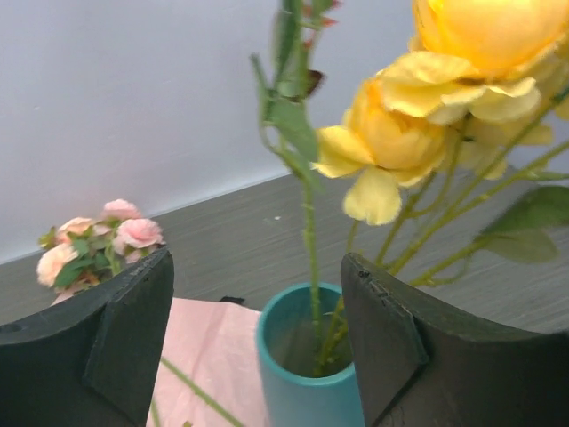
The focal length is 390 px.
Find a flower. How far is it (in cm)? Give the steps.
Position in the image: (61, 253)
Opposite edges: (38, 281), (69, 244)
Size in the image = sqrt((69 - 38)^2 + (281 - 244)^2) = 48 px
Actual size: about 7.0 cm
Distance = focal length * actual size / size in the image = 390 * 7.0 / 48 = 56.9 cm
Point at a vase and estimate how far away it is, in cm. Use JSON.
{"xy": [308, 400], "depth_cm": 22.3}
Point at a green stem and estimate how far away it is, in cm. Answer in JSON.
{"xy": [169, 365], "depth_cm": 46.7}
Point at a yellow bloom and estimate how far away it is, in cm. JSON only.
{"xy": [383, 142], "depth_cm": 16.7}
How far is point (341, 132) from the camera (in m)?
0.18
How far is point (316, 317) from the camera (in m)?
0.25
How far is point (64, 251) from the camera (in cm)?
59.0
